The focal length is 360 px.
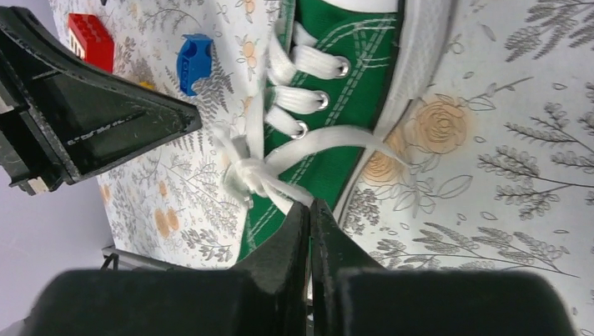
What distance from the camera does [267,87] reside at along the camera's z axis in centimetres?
17.5

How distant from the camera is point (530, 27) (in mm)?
139

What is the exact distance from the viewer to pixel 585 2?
0.409 feet

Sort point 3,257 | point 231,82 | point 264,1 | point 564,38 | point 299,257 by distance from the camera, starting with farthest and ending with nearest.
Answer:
point 3,257
point 231,82
point 264,1
point 564,38
point 299,257

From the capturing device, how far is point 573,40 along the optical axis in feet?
0.425

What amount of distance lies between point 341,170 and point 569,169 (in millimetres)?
98

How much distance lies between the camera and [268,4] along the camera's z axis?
24.4 centimetres

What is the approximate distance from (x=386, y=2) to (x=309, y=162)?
79 mm

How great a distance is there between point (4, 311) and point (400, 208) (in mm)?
757

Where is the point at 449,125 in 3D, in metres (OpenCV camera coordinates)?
(0.074, -0.021, 0.172)

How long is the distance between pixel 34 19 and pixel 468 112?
257 millimetres

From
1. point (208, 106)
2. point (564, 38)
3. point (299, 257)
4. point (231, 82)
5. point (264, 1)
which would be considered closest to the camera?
point (299, 257)

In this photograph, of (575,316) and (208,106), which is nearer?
(575,316)

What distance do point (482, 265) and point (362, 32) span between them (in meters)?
0.126

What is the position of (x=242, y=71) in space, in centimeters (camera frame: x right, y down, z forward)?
(-4.2, -7.5, 28.1)

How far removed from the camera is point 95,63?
0.465m

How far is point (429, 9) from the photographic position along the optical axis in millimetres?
141

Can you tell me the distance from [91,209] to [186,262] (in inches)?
16.15

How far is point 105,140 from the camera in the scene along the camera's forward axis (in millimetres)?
230

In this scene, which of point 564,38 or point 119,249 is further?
point 119,249

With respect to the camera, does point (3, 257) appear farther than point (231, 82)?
Yes

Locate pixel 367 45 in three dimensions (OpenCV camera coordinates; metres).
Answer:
(0.030, -0.051, 0.149)

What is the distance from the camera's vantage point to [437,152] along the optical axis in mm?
180
